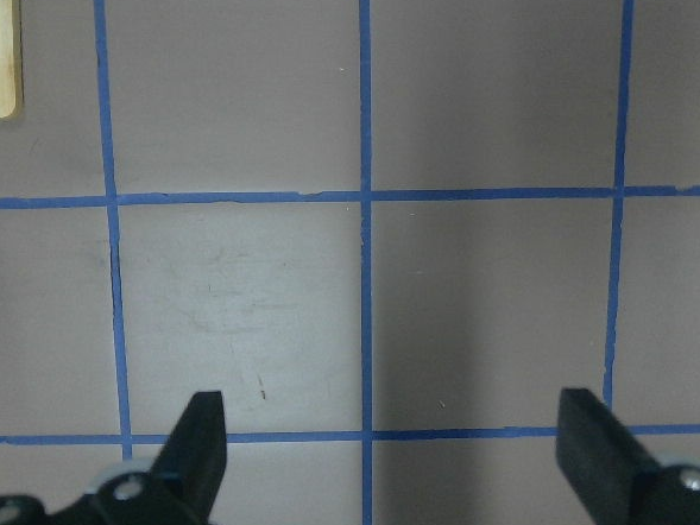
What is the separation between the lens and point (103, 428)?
53.0cm

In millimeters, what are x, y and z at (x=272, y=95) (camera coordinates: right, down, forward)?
(-72, -155, 513)

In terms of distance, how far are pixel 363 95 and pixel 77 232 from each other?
29.7 centimetres

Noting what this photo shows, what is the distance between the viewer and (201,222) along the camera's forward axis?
519 mm

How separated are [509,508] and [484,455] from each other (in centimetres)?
6.0

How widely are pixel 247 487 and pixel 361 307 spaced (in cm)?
21.0

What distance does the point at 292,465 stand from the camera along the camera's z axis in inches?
21.07

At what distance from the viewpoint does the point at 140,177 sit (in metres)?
0.515

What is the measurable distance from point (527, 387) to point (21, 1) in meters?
0.594

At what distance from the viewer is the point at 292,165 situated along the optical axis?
1.699 feet

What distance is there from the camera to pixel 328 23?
511 millimetres

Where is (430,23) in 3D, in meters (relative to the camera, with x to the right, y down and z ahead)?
(0.075, -0.222, 0.514)

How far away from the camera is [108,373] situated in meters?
0.526

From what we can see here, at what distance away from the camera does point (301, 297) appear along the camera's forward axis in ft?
1.726

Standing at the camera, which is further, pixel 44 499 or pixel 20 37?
pixel 44 499

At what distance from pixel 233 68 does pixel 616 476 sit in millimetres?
483

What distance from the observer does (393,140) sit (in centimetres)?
51.9

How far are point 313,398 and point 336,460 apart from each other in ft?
0.215

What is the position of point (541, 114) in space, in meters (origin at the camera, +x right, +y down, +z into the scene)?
(0.180, -0.139, 0.523)
